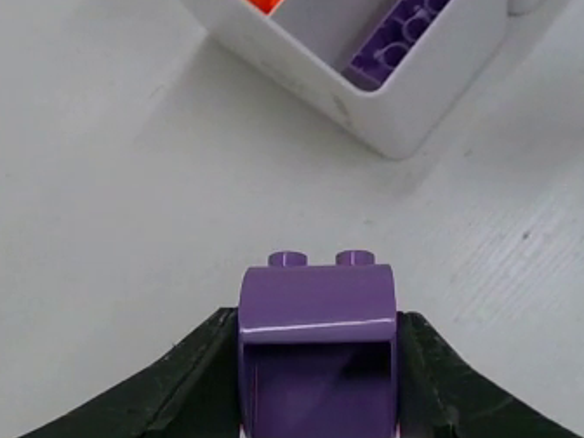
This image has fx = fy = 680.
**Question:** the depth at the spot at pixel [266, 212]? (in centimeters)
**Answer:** 34.4

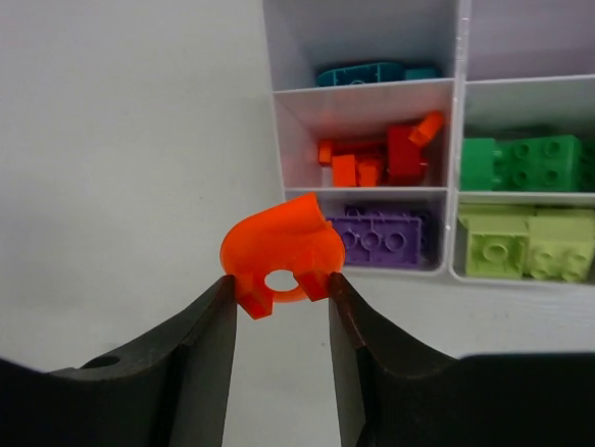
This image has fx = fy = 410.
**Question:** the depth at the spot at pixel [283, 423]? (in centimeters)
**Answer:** 32.7

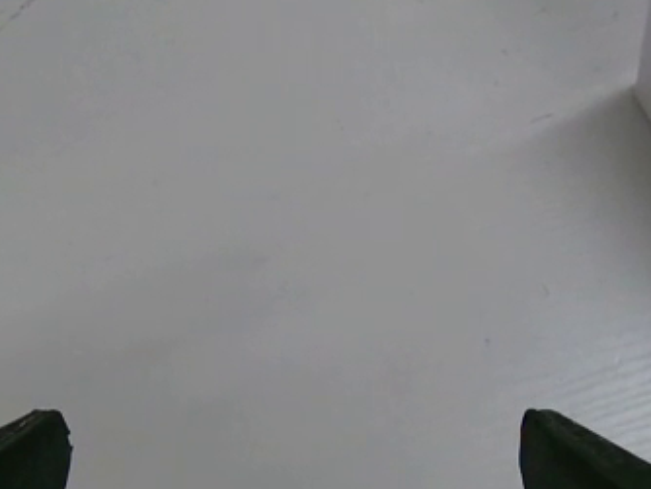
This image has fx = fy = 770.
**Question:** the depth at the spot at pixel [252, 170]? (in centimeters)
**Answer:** 39.5

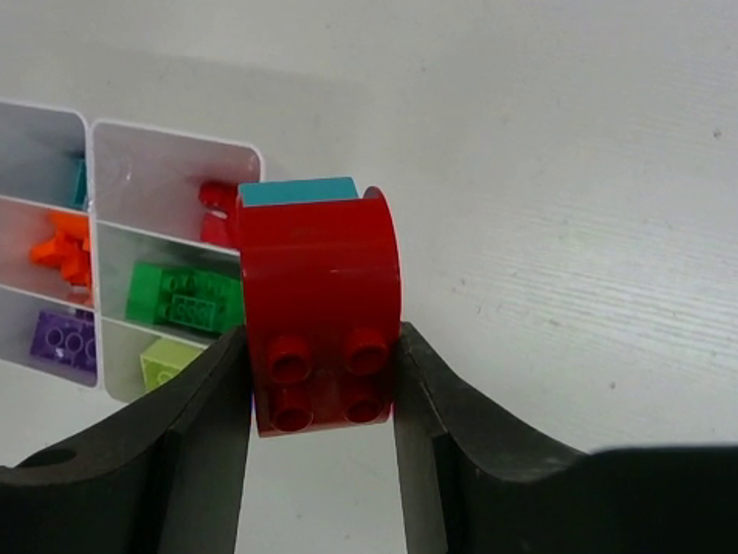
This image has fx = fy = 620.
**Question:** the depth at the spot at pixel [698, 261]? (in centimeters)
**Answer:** 34.3

